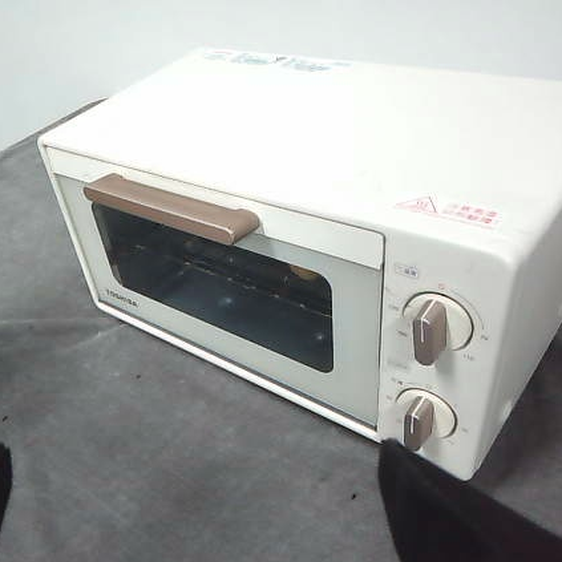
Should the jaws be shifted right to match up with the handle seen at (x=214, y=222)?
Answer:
yes
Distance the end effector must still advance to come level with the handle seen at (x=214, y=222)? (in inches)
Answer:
10.3
